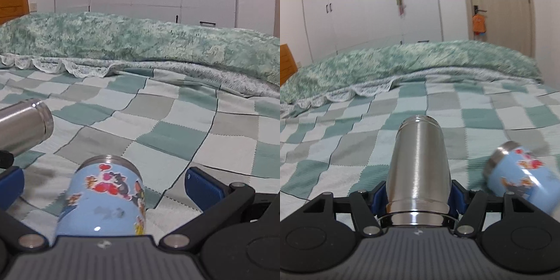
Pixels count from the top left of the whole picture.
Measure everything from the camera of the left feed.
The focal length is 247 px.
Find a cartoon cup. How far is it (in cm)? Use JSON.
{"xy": [108, 197], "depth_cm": 19.7}
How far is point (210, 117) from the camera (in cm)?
48.3
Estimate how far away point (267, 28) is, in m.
1.434
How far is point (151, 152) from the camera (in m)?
0.384
